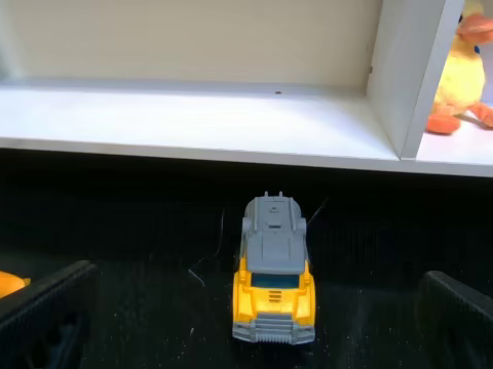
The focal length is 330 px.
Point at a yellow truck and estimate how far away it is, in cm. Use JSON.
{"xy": [273, 298], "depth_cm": 21.8}
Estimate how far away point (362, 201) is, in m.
0.382
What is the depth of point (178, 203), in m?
0.384
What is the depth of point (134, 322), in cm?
25.7
